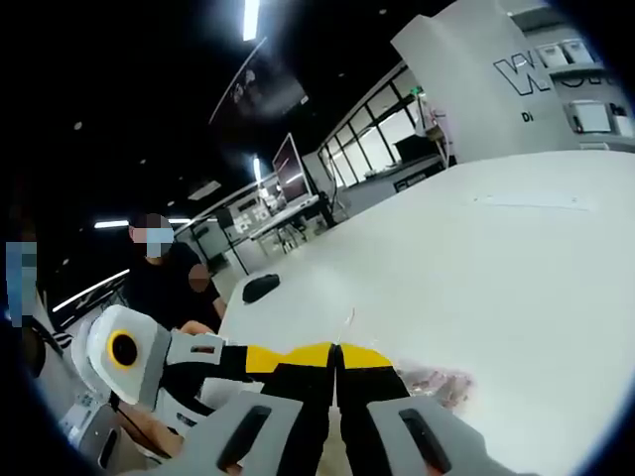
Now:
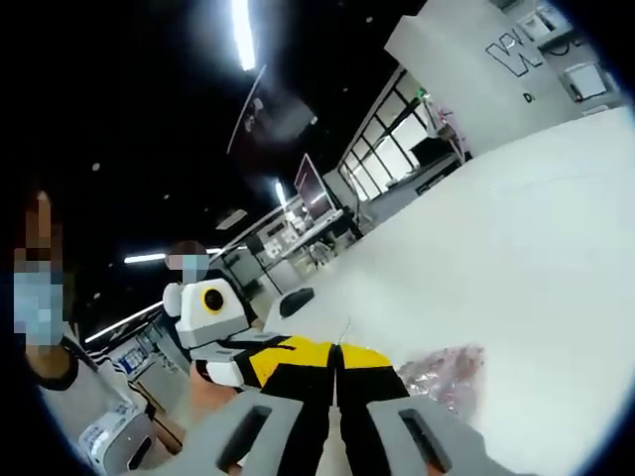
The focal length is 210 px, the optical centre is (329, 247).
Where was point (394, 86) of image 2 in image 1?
[391, 80]
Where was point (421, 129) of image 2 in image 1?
[409, 125]
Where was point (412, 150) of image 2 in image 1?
[396, 144]
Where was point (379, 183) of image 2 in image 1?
[357, 172]
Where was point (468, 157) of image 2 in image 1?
[453, 161]
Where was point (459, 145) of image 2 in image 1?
[446, 148]
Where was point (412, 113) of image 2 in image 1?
[403, 109]
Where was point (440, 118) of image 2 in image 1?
[431, 118]
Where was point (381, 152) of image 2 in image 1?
[364, 141]
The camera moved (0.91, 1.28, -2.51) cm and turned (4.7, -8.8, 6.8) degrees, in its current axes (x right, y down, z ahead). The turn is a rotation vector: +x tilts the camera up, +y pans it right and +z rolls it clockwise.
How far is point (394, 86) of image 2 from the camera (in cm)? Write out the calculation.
In image 1: (391, 80)
Lens distortion: too large to triangulate
Estimated depth ~ 319.3 cm
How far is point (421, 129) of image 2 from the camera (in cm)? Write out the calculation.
In image 1: (409, 125)
Lens distortion: too large to triangulate
Estimated depth ~ 343.4 cm
